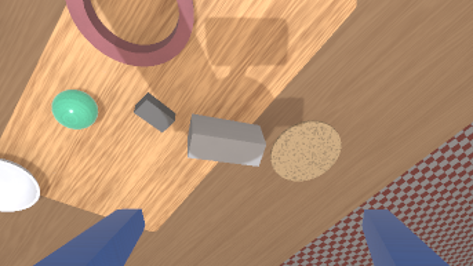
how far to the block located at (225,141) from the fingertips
10.3in
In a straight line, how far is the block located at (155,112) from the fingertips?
11.1in
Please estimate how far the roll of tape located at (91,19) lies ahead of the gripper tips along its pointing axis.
8.5in
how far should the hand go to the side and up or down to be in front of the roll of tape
left: 6.2in, up: 2.3in
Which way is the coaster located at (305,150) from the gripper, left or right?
right
